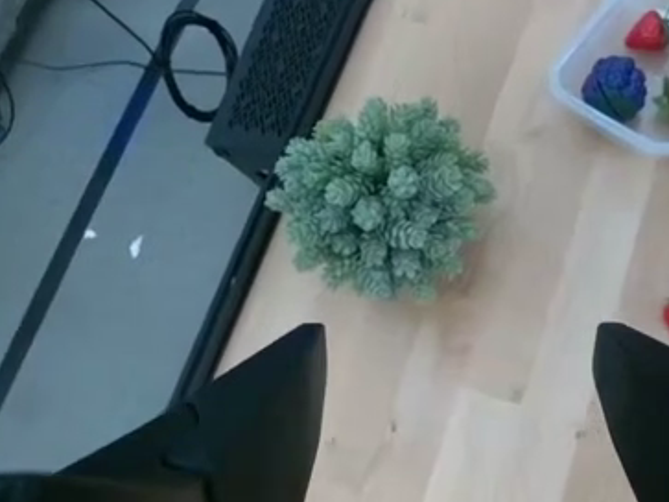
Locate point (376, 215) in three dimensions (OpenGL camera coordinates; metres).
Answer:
(0.028, 0.022, -0.374)

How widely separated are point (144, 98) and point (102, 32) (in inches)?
13.90

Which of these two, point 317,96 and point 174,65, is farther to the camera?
point 174,65

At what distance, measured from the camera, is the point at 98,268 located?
1.77 m

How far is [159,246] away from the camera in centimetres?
171.6

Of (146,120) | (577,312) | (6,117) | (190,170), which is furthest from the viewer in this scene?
(6,117)

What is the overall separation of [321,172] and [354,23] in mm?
259

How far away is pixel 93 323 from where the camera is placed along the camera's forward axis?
1.72 metres

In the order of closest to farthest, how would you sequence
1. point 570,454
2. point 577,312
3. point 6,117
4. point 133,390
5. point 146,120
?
point 570,454 → point 577,312 → point 133,390 → point 146,120 → point 6,117

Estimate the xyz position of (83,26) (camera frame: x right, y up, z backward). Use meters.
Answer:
(-0.830, 0.751, -2.108)

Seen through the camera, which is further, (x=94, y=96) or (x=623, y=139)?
(x=94, y=96)

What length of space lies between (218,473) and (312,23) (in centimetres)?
99.9

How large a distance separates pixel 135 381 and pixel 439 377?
51.58 inches

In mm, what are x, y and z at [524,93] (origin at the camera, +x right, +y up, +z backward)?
(167, 139, -507)

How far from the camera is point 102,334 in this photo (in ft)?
5.57

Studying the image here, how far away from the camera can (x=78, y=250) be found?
1.82 meters

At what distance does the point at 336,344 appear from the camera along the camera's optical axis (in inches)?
19.75

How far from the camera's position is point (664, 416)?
0.250ft

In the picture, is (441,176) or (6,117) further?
(6,117)

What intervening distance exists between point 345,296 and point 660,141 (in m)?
0.28

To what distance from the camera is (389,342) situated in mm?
485

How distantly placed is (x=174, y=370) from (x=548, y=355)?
129.0cm

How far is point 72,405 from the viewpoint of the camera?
1662 millimetres
